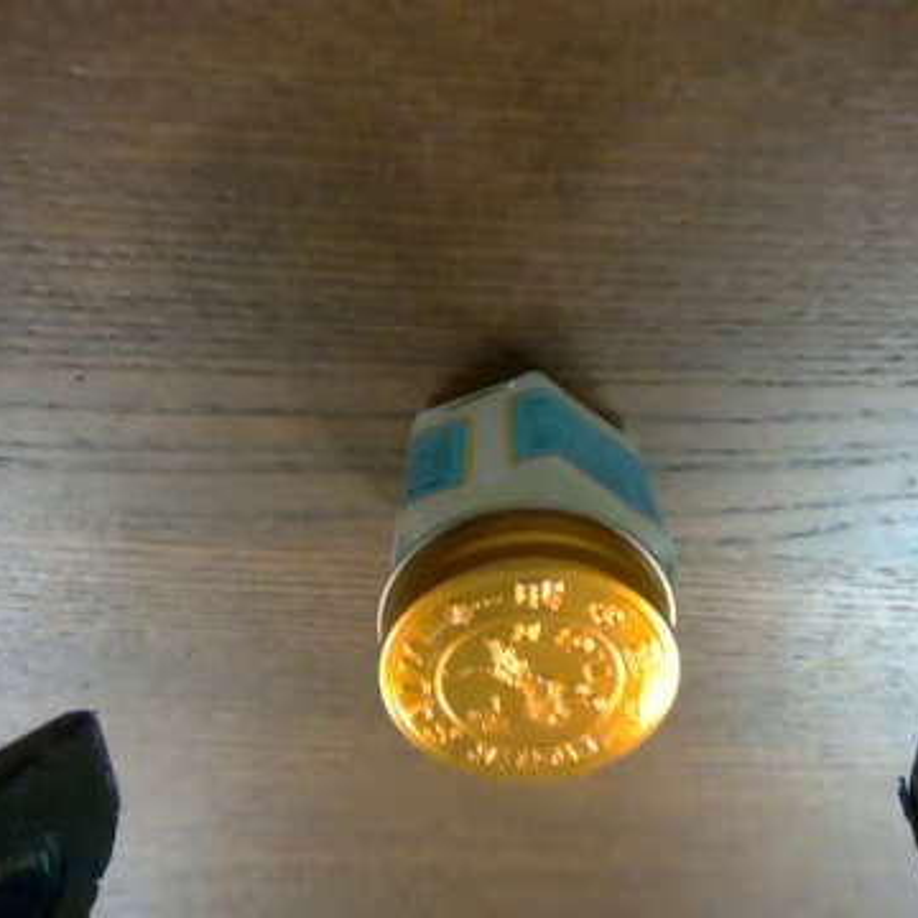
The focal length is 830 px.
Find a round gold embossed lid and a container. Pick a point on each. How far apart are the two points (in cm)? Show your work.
Round gold embossed lid: at (531, 671), depth ≈ 10.5 cm
Container: at (526, 613), depth ≈ 10.0 cm
Difference across the image ≈ 0.8 cm
Depth difference = 10.5 − 10.0 = 0.5 cm
Straight-line distance = √(difference across the image² + depth difference²) = √(0.8² + 0.5²) = 0.9 cm
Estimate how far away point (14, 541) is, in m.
0.15
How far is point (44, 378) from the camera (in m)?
0.14
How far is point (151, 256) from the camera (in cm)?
12.9
